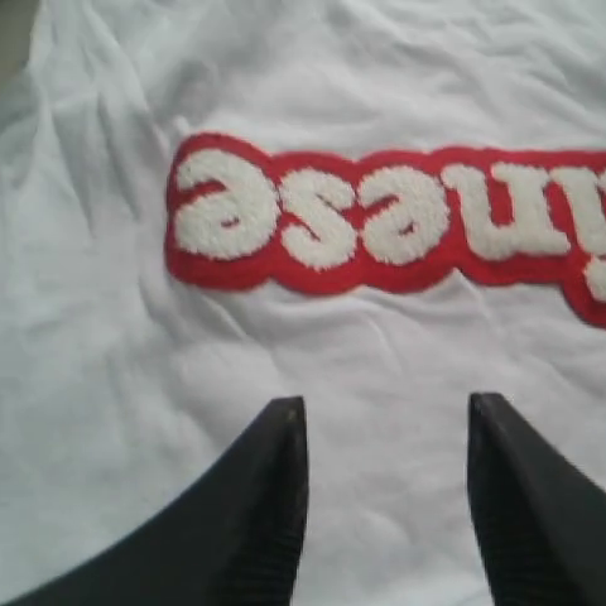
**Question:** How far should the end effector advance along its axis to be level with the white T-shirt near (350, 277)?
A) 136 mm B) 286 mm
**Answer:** A)

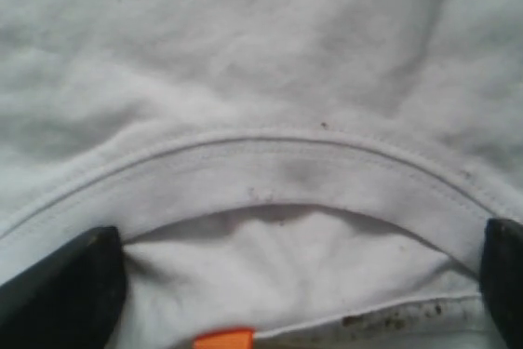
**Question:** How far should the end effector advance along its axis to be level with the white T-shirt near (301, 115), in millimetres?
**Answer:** 23 mm.

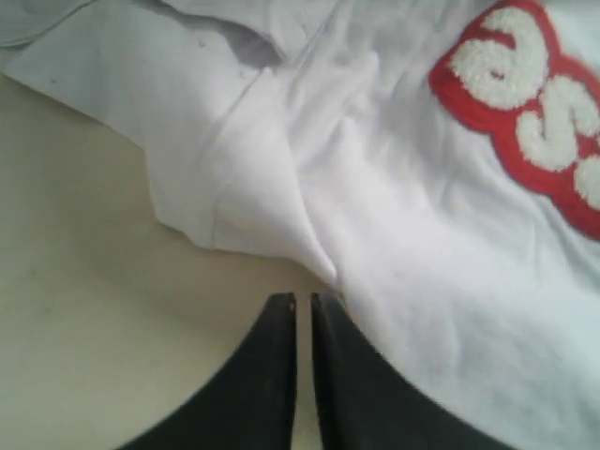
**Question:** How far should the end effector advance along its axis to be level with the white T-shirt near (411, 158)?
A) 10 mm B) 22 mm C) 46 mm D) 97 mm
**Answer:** D)

